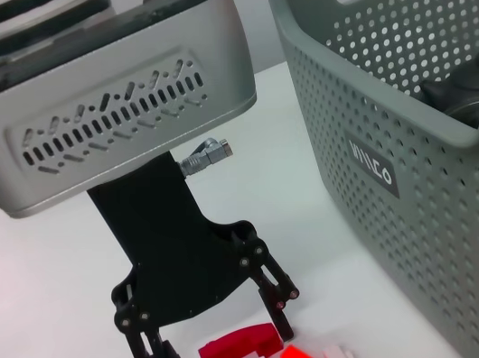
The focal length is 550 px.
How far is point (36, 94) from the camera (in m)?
0.19
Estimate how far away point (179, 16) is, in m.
0.19
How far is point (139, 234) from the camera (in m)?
0.26
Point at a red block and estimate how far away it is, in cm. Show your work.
Pixel: (260, 338)
Edges: (236, 331), (243, 356)
Apparent span = sqrt((243 - 236)^2 + (356 - 331)^2) = 26 px
Actual span: about 1.5 cm
Depth = focal length * actual span / apparent span = 550 * 1.5 / 26 = 31.7 cm
